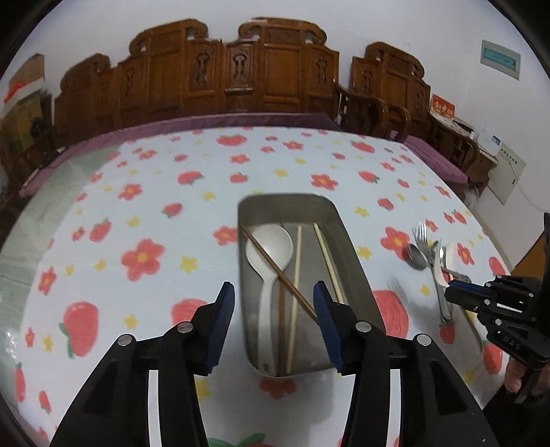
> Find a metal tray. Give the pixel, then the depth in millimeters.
column 347, row 241, 227 millimeters
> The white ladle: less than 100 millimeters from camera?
No
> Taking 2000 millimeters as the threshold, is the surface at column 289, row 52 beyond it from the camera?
No
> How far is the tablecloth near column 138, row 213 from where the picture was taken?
305 millimeters
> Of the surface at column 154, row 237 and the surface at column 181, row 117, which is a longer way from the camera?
The surface at column 181, row 117
